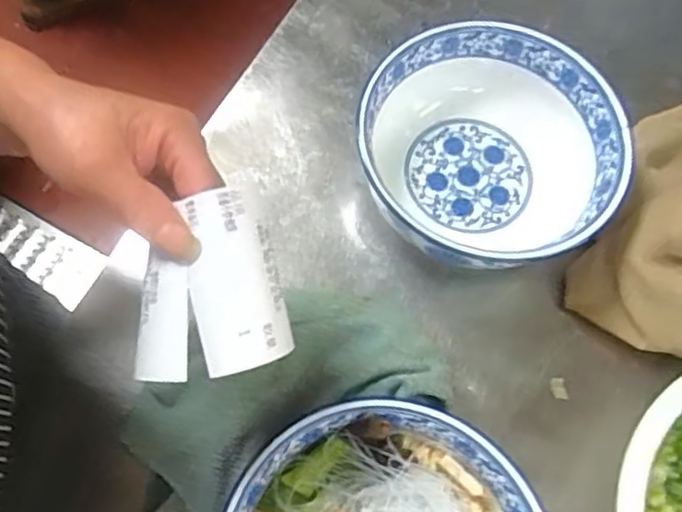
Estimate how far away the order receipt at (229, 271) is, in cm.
28.6
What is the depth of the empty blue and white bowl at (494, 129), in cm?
45.7
